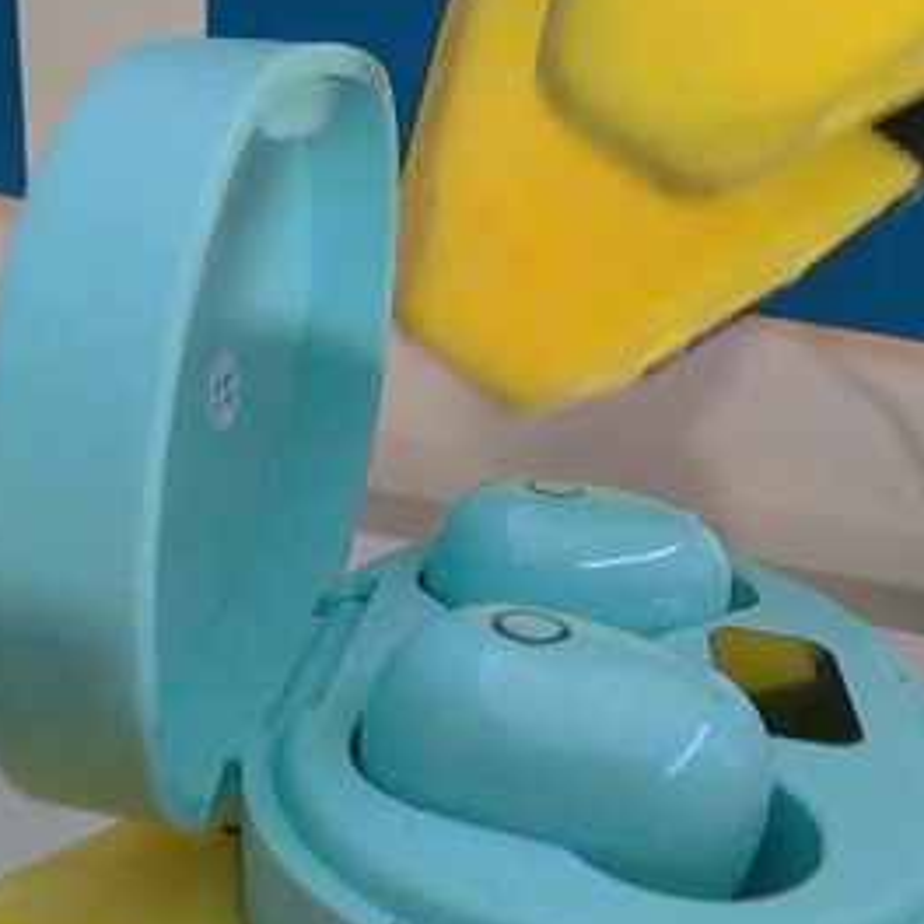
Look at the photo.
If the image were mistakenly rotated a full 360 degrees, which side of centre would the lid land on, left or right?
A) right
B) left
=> B) left
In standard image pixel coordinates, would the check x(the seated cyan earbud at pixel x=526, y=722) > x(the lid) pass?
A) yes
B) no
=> A) yes
